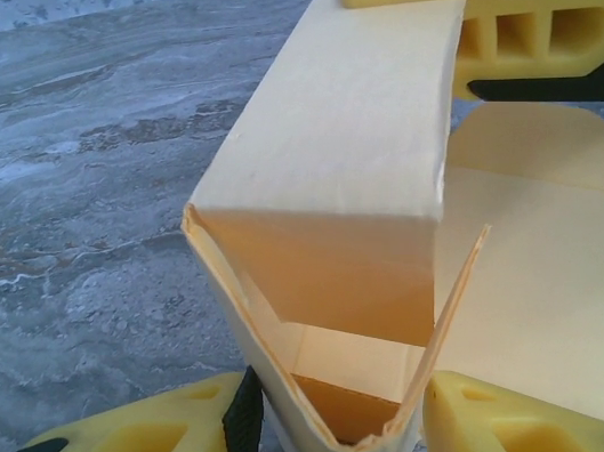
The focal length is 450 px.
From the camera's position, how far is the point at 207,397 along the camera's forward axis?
79mm

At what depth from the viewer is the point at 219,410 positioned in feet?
0.240

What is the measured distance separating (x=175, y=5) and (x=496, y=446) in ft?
1.570

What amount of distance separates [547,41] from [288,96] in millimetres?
58

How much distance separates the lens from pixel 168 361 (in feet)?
0.529

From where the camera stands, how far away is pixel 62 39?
0.369 metres

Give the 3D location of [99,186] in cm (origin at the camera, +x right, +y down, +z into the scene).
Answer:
(-10.2, -2.0, 23.3)

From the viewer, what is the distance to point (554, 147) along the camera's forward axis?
231 mm

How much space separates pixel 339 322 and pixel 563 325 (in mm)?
131

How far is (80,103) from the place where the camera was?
11.56 inches

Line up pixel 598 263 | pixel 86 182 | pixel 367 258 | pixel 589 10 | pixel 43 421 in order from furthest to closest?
pixel 86 182 → pixel 598 263 → pixel 43 421 → pixel 589 10 → pixel 367 258

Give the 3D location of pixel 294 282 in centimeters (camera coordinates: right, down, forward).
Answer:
(-0.1, 1.0, 7.6)

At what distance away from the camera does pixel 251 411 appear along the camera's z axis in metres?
0.087

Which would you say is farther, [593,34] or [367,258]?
[593,34]

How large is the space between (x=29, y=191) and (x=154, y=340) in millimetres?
116

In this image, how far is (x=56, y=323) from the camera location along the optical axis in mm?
172

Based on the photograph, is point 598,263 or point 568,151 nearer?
point 598,263

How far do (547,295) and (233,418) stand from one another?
156 mm

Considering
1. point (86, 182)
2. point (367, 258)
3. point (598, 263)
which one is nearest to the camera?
point (367, 258)

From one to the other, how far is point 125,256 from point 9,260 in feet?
0.152

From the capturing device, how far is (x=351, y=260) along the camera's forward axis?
66mm

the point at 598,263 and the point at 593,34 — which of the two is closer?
the point at 593,34

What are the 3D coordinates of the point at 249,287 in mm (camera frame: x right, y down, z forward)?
(-9, 11, 82)
